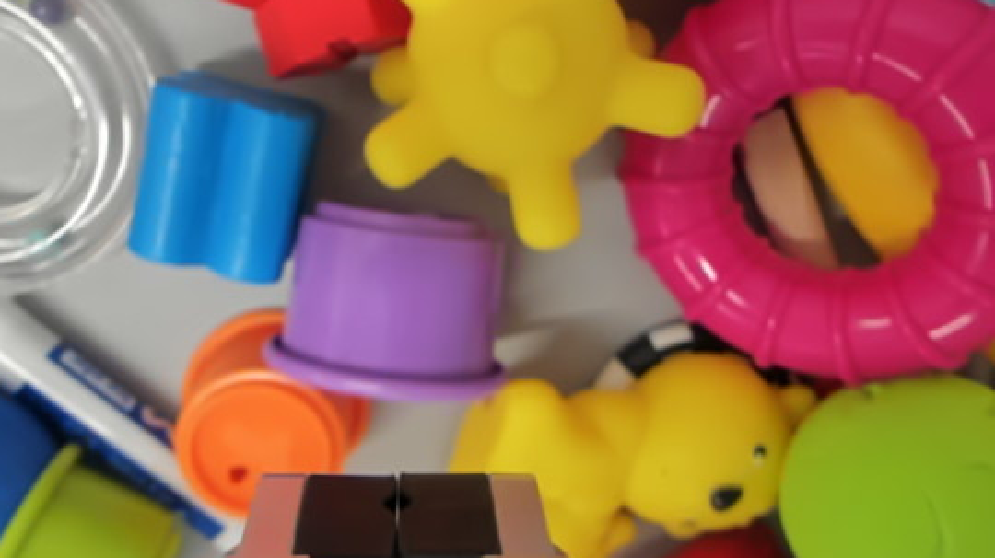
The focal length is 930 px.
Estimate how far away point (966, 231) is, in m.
0.188
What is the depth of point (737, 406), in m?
0.226
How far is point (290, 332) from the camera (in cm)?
21.1
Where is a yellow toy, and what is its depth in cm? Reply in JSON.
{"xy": [524, 61], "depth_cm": 17.6}
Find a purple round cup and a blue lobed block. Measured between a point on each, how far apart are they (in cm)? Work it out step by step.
Purple round cup: at (397, 291), depth ~ 19.9 cm
Blue lobed block: at (229, 148), depth ~ 20.8 cm
Offset across the image ~ 4.9 cm
Depth offset = 20.8 - 19.9 = 0.9 cm
Total distance = sqrt(offset across the image**2 + depth offset**2) = sqrt(4.9**2 + 0.9**2) = 5.0 cm
